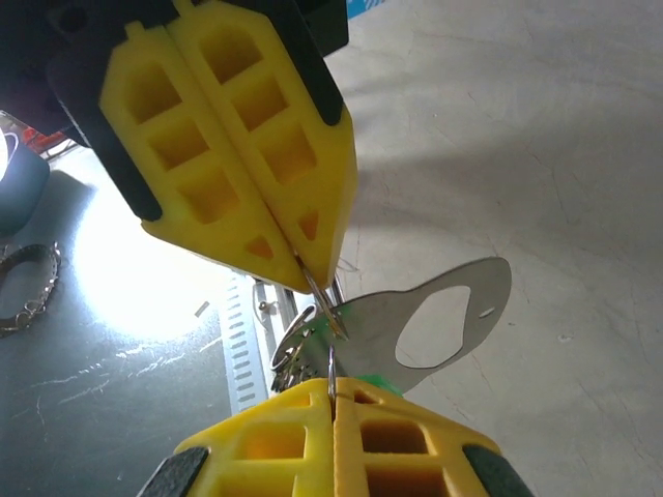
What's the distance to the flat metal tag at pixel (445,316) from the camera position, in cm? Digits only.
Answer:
36.4
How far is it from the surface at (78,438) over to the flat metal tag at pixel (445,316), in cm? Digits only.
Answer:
40.5
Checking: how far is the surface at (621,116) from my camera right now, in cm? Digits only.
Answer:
39.0
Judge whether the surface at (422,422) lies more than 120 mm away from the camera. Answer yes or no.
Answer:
no
